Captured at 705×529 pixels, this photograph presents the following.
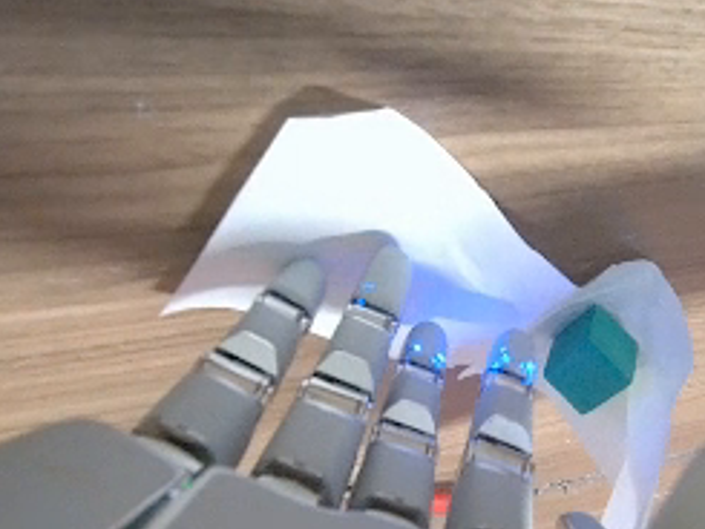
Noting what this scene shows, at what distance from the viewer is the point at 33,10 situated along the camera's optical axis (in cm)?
12.5

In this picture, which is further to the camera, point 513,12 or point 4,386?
point 4,386

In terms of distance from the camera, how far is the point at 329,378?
125mm

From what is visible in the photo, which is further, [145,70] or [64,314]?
[64,314]

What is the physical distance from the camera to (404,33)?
0.460 ft

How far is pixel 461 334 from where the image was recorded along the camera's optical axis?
0.177 metres

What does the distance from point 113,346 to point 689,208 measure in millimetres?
185

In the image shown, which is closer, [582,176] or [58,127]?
[58,127]

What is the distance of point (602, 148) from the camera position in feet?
0.578

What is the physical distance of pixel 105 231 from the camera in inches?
6.48

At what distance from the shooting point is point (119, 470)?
72 mm

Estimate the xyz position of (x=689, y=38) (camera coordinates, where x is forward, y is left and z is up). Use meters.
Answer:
(0.154, -0.083, 0.051)

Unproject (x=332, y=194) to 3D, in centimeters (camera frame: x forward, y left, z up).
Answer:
(15.9, 0.4, 1.5)

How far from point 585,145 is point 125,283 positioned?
128 mm

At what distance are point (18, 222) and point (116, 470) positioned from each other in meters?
0.102

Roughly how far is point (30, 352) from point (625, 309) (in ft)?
0.558

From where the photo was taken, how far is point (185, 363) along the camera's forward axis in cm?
21.0

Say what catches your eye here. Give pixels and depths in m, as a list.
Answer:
- receipt paper (381,211): 0.162 m
- blue block (594,360): 0.170 m
